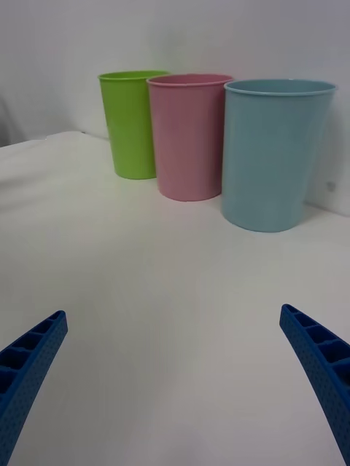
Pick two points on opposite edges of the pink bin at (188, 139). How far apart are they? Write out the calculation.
Actual size ≈ 26.7 cm
Edge pixels: (190, 74), (190, 201)
Size in pixels = 201 - 74 = 127 px
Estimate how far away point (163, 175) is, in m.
0.592
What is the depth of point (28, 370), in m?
0.103
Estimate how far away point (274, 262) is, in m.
0.428
